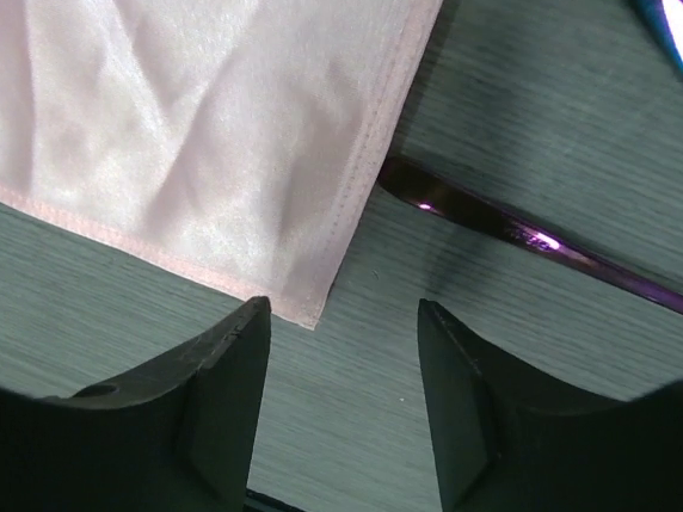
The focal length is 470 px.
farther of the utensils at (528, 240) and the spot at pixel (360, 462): The spot at pixel (360, 462)
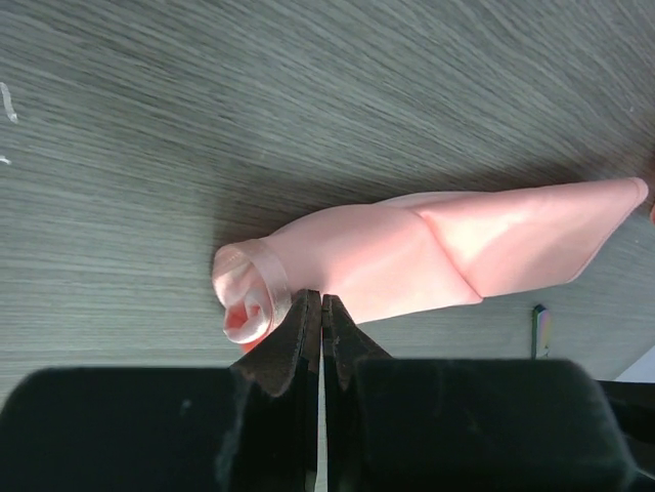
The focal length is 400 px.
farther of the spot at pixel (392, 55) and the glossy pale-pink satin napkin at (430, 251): The glossy pale-pink satin napkin at (430, 251)
